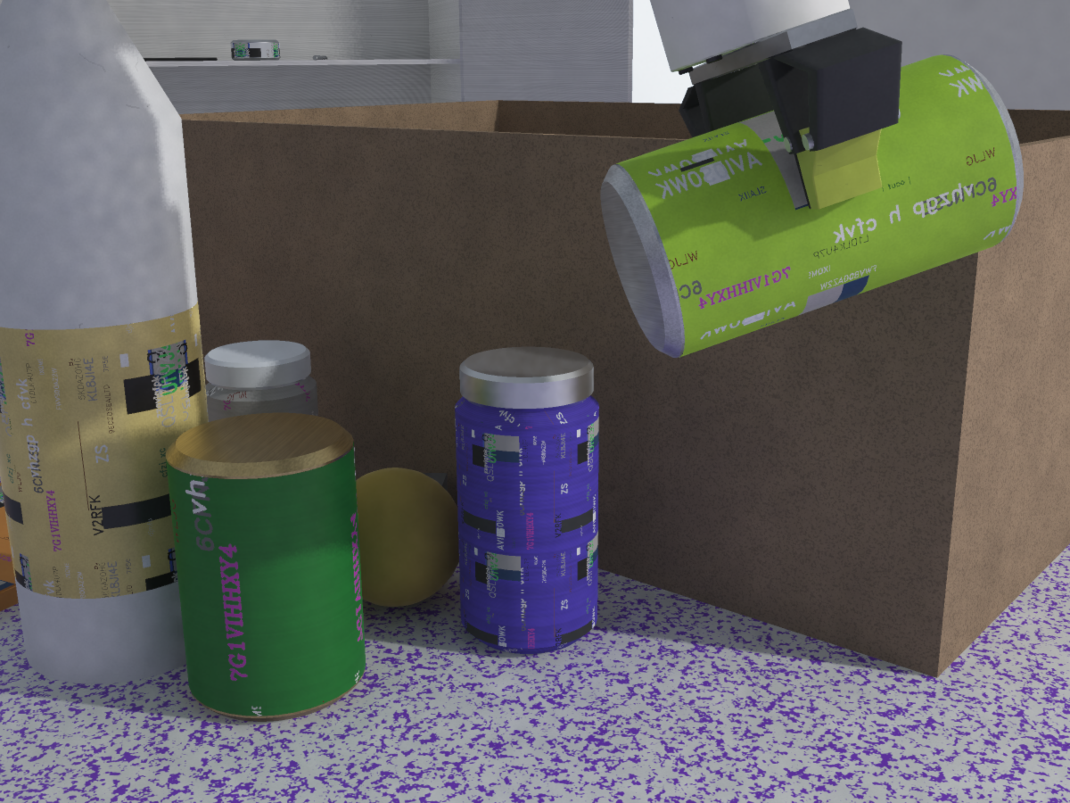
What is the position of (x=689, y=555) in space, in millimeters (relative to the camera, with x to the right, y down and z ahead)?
(75, 75, 572)

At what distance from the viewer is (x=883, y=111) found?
0.323 meters

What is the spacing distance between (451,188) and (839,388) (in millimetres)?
237

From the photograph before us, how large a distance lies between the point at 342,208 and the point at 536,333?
0.508 feet

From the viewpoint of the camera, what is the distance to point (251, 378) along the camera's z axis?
24.45 inches

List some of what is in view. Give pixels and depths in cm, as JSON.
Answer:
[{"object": "can", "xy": [777, 258], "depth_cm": 35.7}, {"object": "ball", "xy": [405, 536], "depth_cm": 53.7}]

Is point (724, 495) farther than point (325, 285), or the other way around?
point (325, 285)

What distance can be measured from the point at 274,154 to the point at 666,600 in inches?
14.05

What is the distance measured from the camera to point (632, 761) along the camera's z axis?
1.454 ft

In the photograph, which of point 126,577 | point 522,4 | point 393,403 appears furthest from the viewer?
point 522,4

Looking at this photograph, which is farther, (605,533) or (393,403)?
(393,403)

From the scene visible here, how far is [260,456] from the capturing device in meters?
0.449

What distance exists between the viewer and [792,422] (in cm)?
51.9

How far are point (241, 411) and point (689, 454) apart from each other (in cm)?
24.0

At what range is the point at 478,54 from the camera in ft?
6.956

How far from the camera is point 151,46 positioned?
2248mm

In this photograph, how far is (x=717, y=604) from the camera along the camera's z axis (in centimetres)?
56.8

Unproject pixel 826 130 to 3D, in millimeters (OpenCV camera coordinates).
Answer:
(80, -74, 322)
